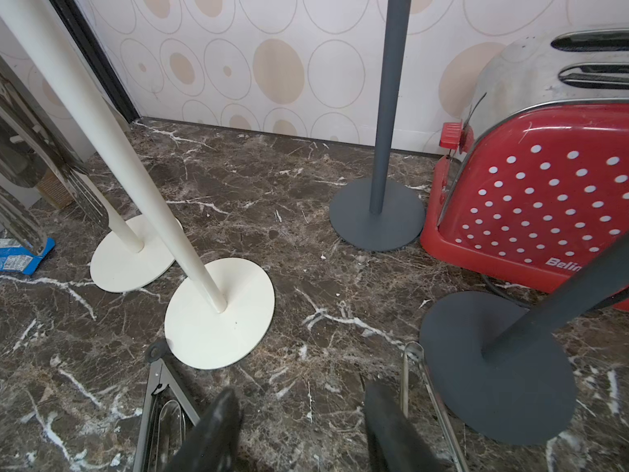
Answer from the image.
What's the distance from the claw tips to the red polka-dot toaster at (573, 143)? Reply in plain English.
26.1cm from the fingertips.

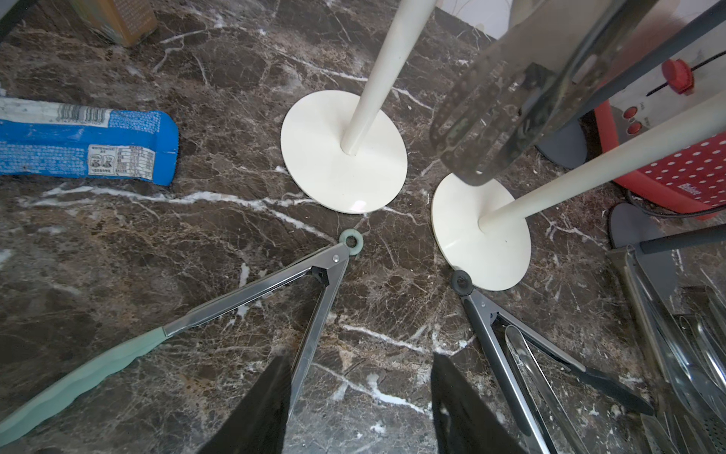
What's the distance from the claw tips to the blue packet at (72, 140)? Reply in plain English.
25.3cm from the fingertips.

